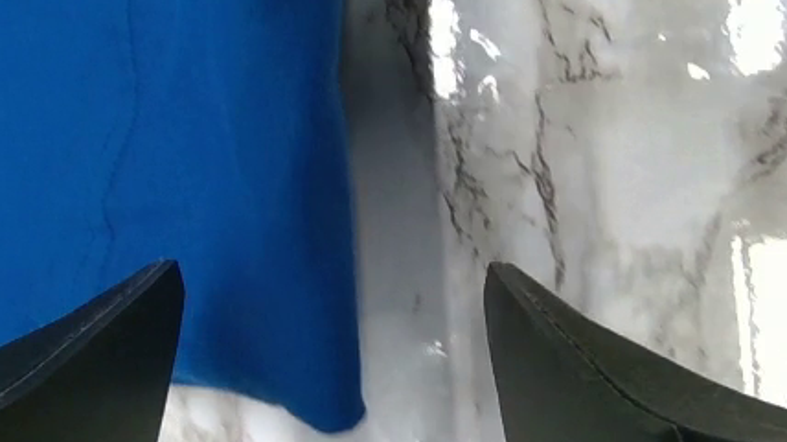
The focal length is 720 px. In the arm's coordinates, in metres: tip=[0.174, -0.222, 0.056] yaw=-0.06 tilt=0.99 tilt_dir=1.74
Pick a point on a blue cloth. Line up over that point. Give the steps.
Blue cloth: pixel (4, 129)
Going straight down, the gripper lands at: (387, 272)
Gap right in the image ≈ -0.120 m
Gap up in the image ≈ 0.043 m
Image right, in the arm's axes = (cos(yaw), sin(yaw)) = (cos(-0.06), sin(-0.06)) = (0.998, -0.060)
Image up, in the arm's axes = (-sin(yaw), cos(yaw)) = (0.060, 0.998)
Move = gap right * image right + gap up * image up = -0.120 * (0.998, -0.060) + 0.043 * (0.060, 0.998) = (-0.117, 0.050) m
Target = tip + move = (0.174, -0.222) + (-0.117, 0.050) = (0.057, -0.172) m
Distance to move = sqrt((-0.117)^2 + 0.050^2) = 0.127 m
Lined up to begin with (within 0.02 m)? 0.127 >= 0.02, so no
